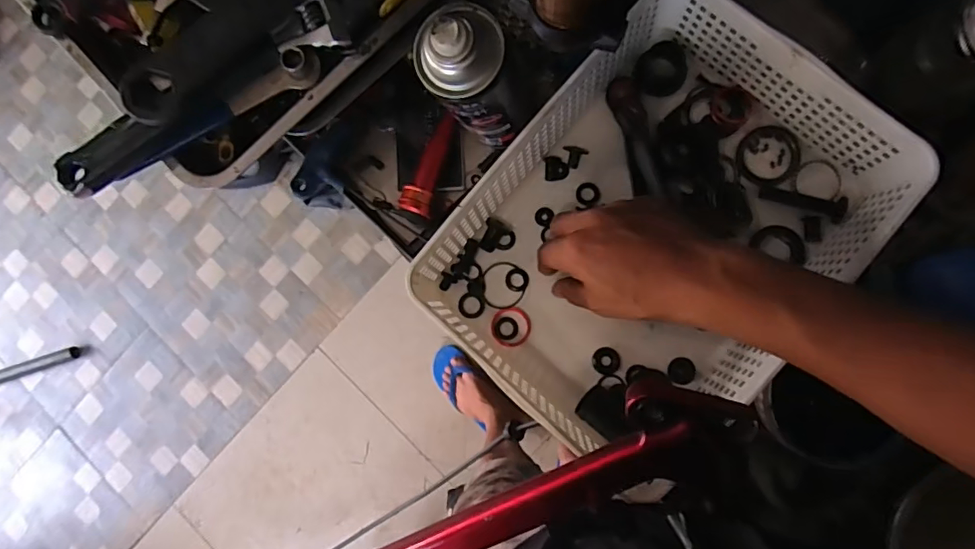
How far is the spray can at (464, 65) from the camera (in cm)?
39.5
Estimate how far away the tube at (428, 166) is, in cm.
48.3
